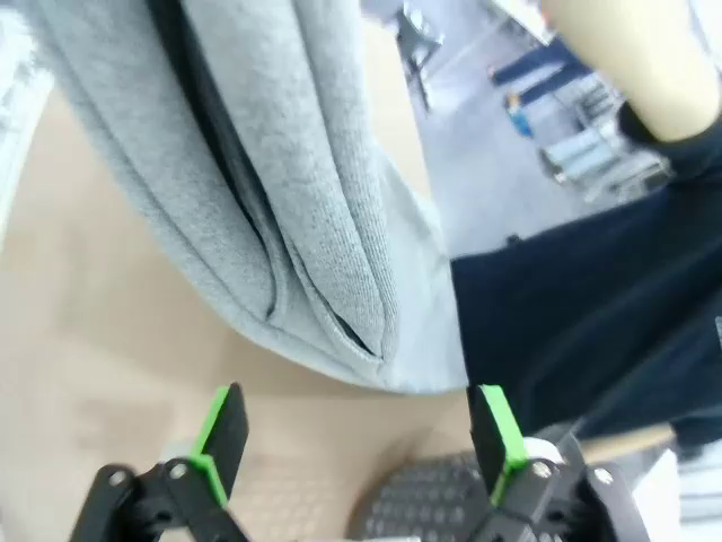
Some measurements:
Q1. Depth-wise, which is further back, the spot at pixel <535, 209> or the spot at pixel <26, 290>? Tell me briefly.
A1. I'd go with the spot at pixel <535, 209>.

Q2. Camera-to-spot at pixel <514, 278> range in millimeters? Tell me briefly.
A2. I'd estimate 559 millimetres.

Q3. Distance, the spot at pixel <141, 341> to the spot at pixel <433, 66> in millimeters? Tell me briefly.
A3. Around 2824 millimetres.

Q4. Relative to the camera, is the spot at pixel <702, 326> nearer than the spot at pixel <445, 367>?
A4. yes

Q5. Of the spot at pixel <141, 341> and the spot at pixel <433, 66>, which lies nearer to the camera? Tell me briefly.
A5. That's the spot at pixel <141, 341>.

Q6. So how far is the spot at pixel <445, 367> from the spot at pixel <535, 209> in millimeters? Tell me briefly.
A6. Best guess: 2635 millimetres.

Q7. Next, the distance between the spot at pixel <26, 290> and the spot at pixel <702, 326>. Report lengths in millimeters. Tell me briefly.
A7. approx 709 millimetres

